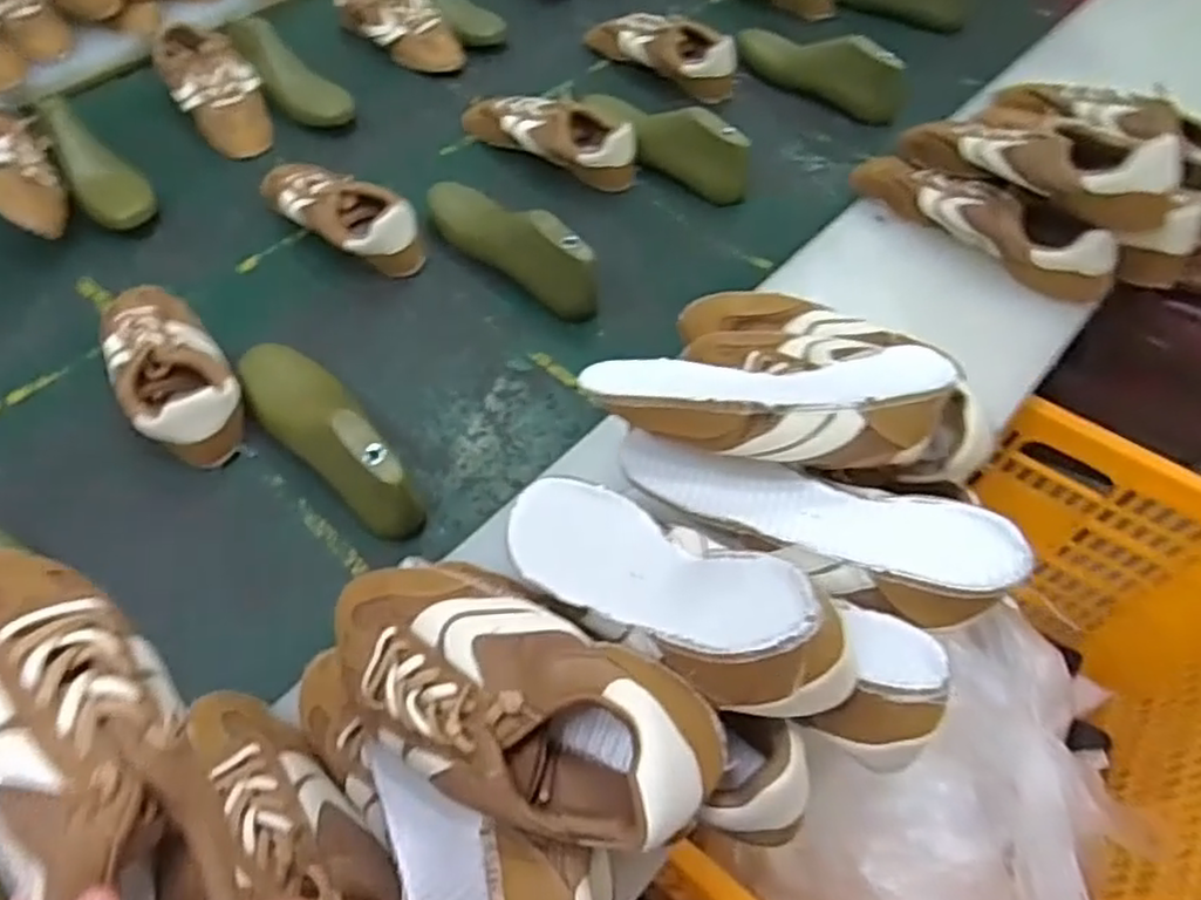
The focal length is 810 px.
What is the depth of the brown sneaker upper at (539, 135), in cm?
98.8
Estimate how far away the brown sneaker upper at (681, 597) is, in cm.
45.9
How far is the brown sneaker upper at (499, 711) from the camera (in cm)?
42.1
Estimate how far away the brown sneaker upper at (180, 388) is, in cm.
75.4
